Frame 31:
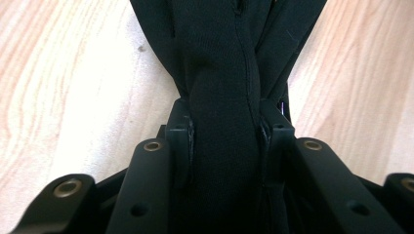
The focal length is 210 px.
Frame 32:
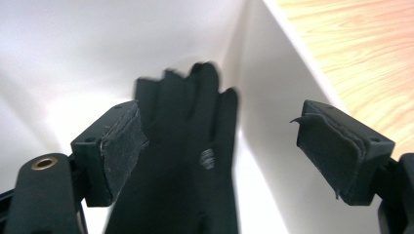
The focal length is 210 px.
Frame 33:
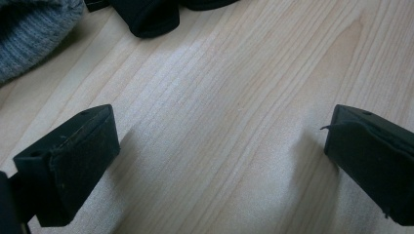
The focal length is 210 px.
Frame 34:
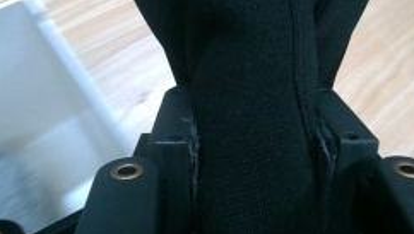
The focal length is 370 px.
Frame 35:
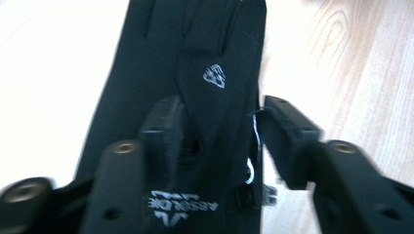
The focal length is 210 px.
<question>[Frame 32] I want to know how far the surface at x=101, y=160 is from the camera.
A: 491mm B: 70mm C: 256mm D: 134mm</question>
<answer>B</answer>
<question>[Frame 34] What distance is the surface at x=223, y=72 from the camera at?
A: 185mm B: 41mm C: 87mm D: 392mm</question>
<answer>C</answer>
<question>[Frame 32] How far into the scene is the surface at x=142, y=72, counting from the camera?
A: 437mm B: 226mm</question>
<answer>B</answer>
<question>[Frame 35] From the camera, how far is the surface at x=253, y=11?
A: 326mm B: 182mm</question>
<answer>B</answer>
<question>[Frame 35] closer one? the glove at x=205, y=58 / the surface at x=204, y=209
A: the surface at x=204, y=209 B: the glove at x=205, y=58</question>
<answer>A</answer>
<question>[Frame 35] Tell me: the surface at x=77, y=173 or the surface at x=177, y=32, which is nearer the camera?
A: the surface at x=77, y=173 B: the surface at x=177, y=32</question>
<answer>A</answer>
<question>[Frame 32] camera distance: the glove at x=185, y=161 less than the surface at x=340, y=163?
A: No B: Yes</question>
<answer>A</answer>
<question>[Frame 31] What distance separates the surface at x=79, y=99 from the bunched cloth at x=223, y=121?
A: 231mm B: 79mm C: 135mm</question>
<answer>B</answer>
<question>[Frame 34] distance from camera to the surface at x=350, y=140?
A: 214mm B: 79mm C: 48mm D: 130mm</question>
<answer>B</answer>
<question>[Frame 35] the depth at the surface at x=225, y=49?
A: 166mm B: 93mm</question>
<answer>A</answer>
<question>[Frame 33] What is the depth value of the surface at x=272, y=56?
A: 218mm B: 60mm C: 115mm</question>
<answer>C</answer>
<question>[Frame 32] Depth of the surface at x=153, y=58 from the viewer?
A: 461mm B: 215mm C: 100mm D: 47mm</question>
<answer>B</answer>
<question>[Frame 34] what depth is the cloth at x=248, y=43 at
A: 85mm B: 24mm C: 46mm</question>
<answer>A</answer>
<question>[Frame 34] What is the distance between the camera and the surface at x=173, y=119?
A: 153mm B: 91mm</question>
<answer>B</answer>
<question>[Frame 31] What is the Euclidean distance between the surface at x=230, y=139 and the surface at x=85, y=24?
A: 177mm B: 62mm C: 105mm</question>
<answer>C</answer>
